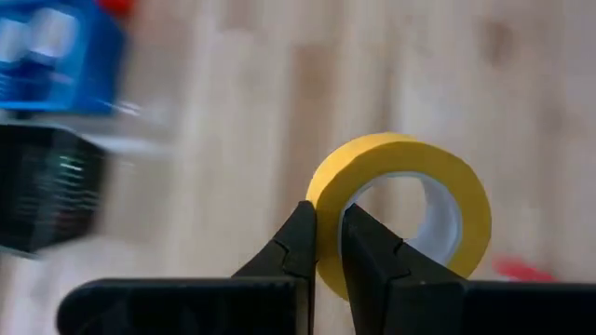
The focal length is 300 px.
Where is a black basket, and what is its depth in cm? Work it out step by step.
Pixel: (62, 167)
Edge pixels: (53, 127), (53, 245)
Apparent span = 245 - 127 = 118 px
Physical span ≈ 10.3 cm
Distance = focal length × physical span / apparent span = 300 × 10.3 / 118 = 26.2 cm
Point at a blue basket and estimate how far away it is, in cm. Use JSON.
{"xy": [65, 84], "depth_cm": 25.1}
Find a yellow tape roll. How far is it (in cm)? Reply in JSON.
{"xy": [377, 156], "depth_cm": 9.5}
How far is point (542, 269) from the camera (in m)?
0.18
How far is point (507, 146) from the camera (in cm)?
19.7
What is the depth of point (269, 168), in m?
0.24
